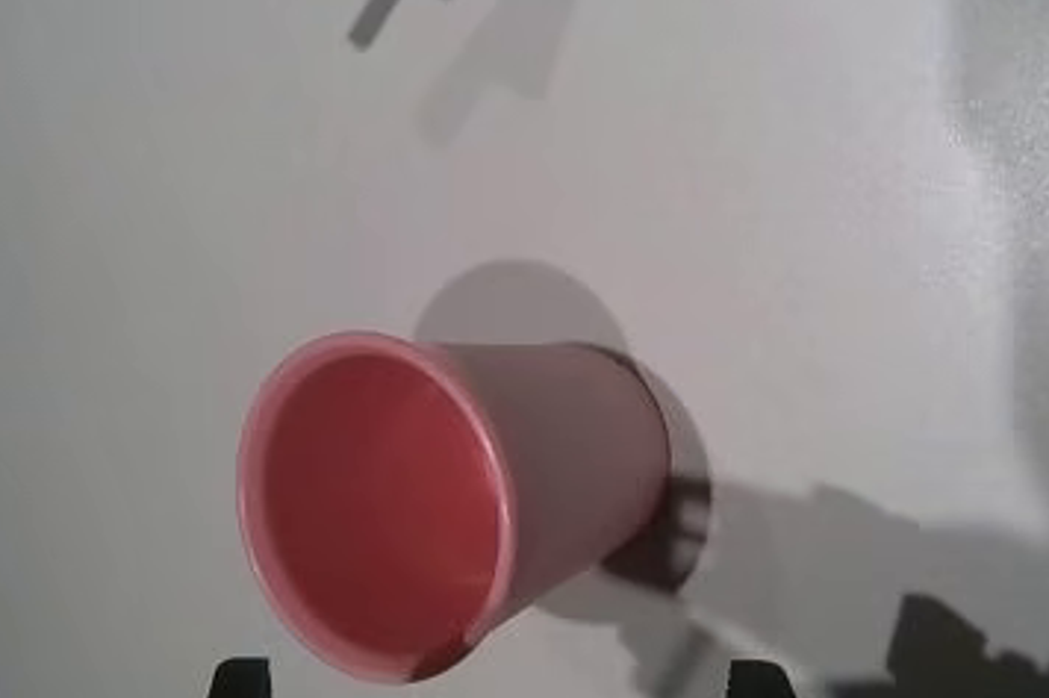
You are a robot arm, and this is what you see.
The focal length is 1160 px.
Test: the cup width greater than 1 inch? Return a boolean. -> True
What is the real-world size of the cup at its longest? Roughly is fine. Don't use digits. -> Four inches
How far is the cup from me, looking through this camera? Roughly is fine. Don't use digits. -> Eleven inches
